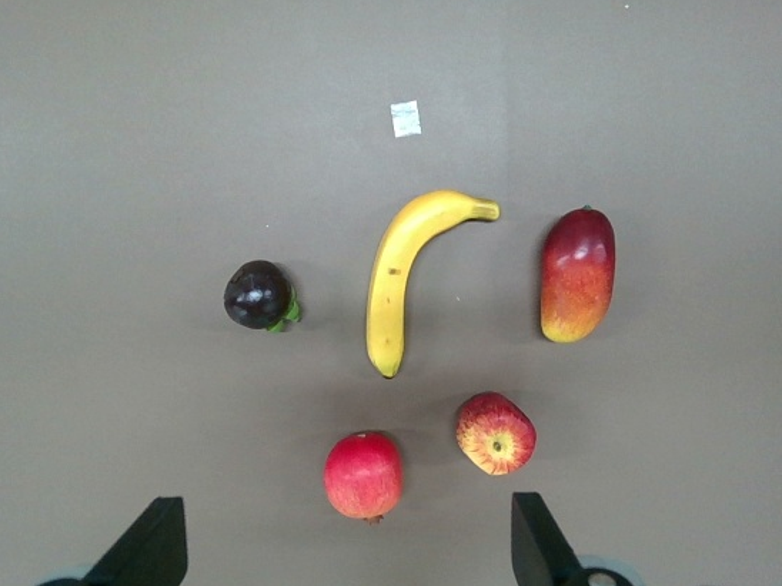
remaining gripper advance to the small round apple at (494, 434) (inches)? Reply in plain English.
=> Approximately 12.5 in.
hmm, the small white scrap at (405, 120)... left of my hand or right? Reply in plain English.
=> My answer: right.
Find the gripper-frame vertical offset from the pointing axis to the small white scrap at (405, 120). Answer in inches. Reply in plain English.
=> The up/down move of the end effector in its own frame that lines it up with the small white scrap at (405, 120) is 7.6 in up.
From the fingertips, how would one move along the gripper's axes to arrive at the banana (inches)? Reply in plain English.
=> To get to the banana: 2.0 in to the right, 4.3 in up and 13.2 in forward.
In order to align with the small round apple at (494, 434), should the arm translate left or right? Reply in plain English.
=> Should be right.
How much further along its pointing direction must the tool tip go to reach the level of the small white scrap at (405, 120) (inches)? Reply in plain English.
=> I'd say 14.1 in.
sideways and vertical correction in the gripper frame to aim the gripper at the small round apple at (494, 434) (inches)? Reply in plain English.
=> The sideways and vertical offset from the gripper's axis to the small round apple at (494, 434) is 4.1 in to the right and 3.4 in down.
